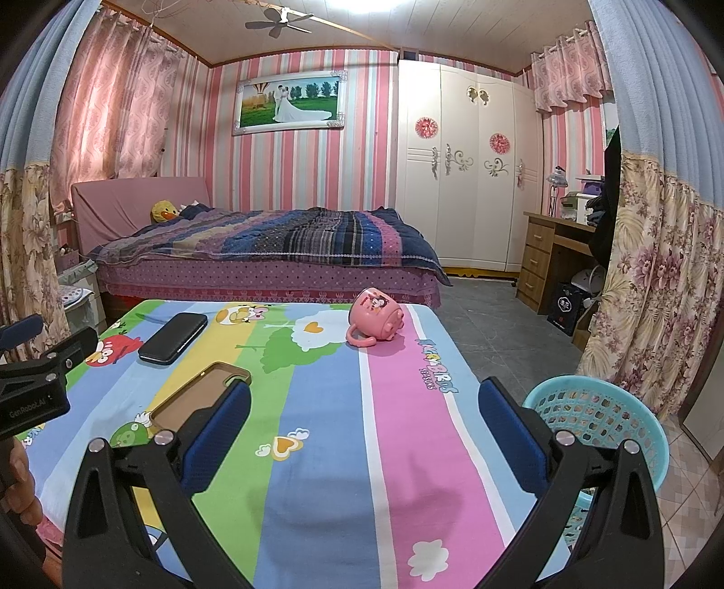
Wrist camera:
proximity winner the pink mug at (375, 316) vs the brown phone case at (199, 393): The brown phone case.
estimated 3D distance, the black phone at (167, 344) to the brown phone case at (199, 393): 0.15 meters.
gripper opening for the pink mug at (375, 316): 0.09 meters.
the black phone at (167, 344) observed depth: 0.38 meters.
